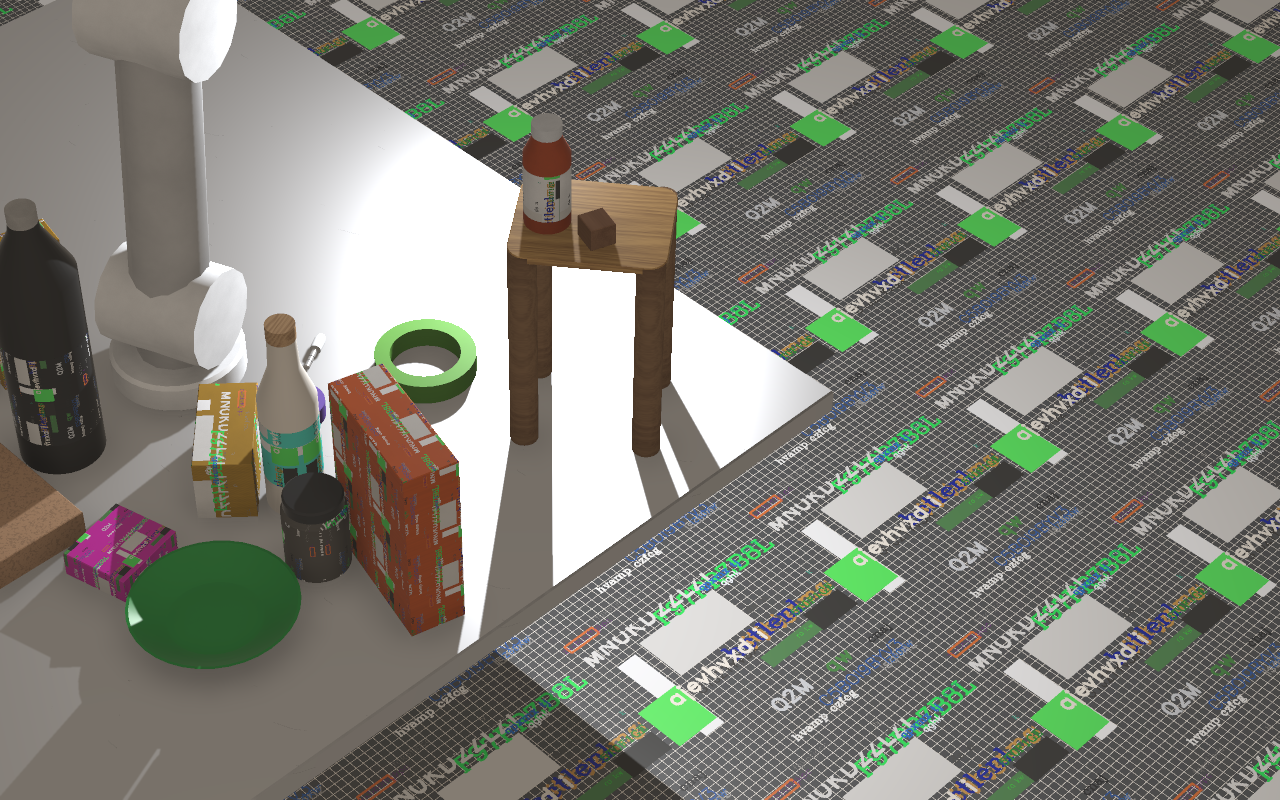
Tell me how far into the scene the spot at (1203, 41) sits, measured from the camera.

approximately 4.40 meters

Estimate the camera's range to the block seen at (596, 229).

approximately 2.49 meters

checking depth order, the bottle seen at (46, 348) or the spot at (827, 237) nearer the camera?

the bottle seen at (46, 348)

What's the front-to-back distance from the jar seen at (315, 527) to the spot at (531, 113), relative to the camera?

approximately 1.76 meters

